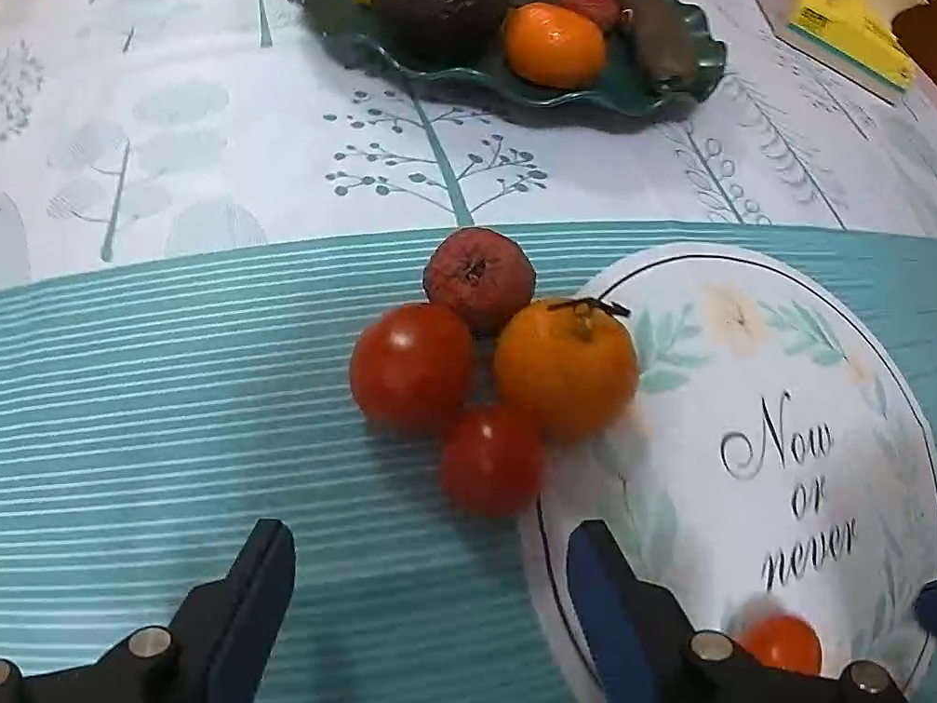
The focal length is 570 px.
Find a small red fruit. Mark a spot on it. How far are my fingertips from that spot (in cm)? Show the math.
Where the fingertips would meet: at (421, 537), depth ≈ 13.1 cm
Small red fruit: at (490, 452), depth ≈ 13.4 cm
Ahead = object depth − fingertip depth = 13.4 − 13.1 = 0.3 cm
Right of the fingertips ≈ 1.6 cm
Down from the fingertips ≈ -1.9 cm
Straight-line distance = √(ahead² + right² + down²) = √(0.3² + 1.6² + (-1.9)²) = 2.5 cm
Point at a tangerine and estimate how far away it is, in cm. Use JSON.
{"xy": [557, 48], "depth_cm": 20.4}
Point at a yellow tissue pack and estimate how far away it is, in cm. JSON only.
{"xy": [832, 6], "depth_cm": 28.5}
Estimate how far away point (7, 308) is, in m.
0.16
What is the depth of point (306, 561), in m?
0.14
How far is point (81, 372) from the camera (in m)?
0.15
